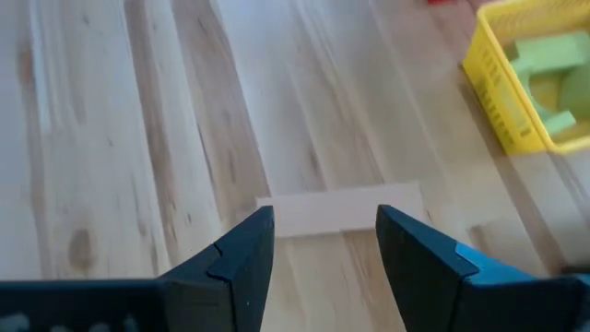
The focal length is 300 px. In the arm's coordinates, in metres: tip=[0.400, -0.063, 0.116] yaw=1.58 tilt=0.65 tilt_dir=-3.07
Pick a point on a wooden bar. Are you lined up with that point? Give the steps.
Wooden bar: at (339, 209)
Spot straight below the gripper: (320, 238)
Error right in the picture ≈ 0.015 m
Error up in the picture ≈ 0.022 m
Picture right, in the arm's axes = (cos(yaw), sin(yaw)) = (cos(1.58), sin(1.58)) = (-0.009, 1.000)
Picture up, in the arm's axes = (-sin(yaw), cos(yaw)) = (-1.000, -0.009)
Move = error right * picture right + error up * picture up = 0.015 * (-0.009, 1.000) + 0.022 * (-1.000, -0.009) = (-0.022, 0.015) m
Goal = tip + move = (0.400, -0.063) + (-0.022, 0.015) = (0.378, -0.048) m
Distance to move = sqrt((-0.022)^2 + 0.015^2) = 0.027 m
Lined up (within 0.02 m)? 0.027 >= 0.02, so no
